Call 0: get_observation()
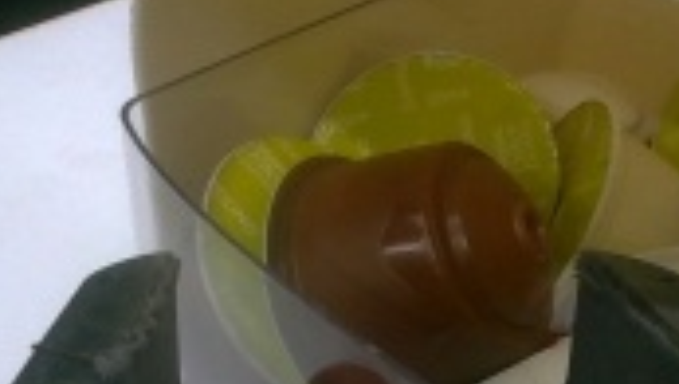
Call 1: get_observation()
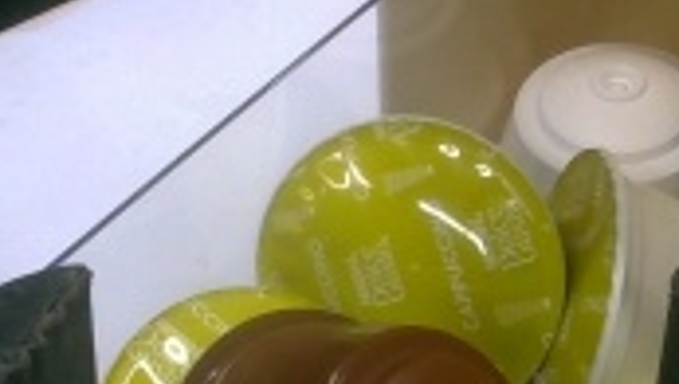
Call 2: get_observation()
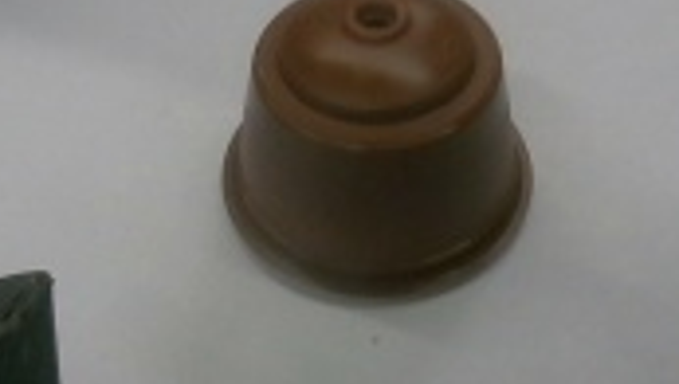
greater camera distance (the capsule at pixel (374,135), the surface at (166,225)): surface at (166,225)
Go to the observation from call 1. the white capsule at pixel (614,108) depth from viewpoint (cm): 15.8
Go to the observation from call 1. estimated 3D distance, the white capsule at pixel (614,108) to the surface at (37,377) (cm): 11.8
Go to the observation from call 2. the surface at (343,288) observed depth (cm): 13.9
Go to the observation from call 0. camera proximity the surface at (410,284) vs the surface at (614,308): surface at (614,308)
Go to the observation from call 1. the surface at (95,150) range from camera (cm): 38.4
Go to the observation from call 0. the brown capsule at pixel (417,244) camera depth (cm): 13.4
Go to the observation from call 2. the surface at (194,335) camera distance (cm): 13.6
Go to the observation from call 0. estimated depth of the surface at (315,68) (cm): 17.8
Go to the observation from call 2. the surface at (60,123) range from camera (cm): 16.6
